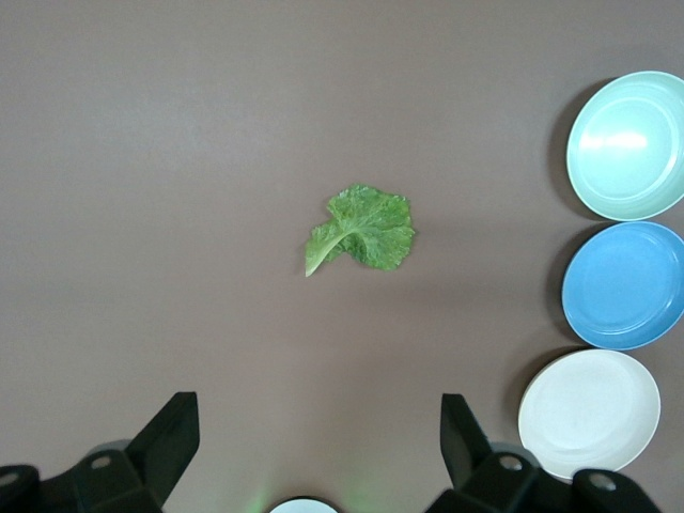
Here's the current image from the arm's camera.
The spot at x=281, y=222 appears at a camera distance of sixty centimetres.
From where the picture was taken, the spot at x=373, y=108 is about fifty-seven centimetres away.
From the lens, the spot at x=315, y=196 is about fifty-nine centimetres away.
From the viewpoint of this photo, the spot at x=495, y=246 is sixty-one centimetres away.
